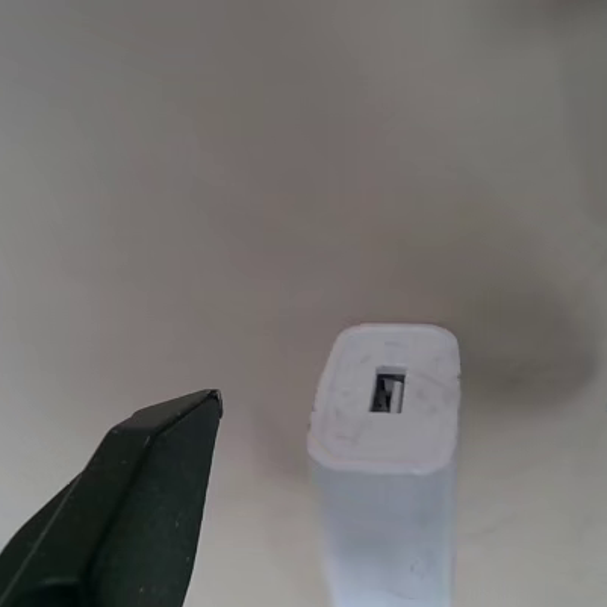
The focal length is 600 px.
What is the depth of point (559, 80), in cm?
8.4
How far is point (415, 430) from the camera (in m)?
0.092
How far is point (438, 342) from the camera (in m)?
0.105
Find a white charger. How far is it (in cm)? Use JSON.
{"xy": [385, 477], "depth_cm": 8.8}
